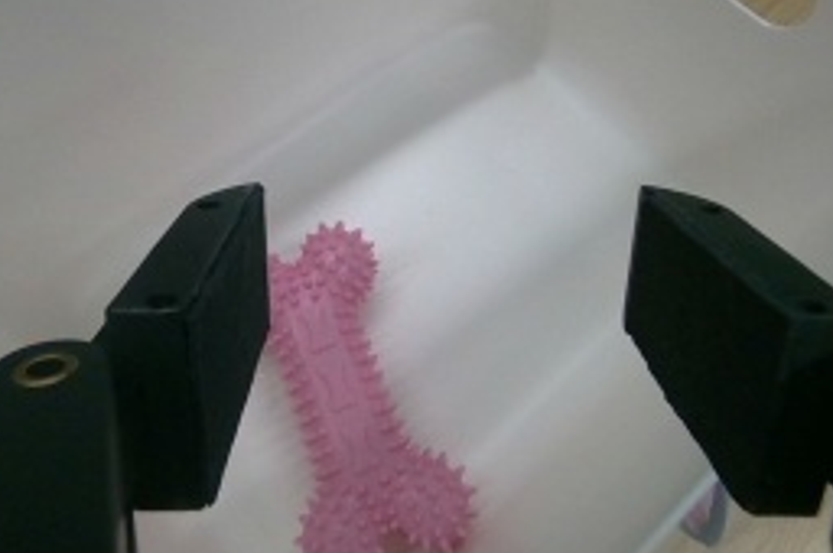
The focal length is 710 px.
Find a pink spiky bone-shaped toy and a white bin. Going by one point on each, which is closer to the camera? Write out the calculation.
Pink spiky bone-shaped toy: pixel (388, 486), depth ≈ 22.1 cm
White bin: pixel (340, 4), depth ≈ 26.7 cm
Comparison: 22.1 < 26.7
Closer: pink spiky bone-shaped toy
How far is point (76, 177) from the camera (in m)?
0.229
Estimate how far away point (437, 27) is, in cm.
31.7
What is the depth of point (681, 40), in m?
0.266
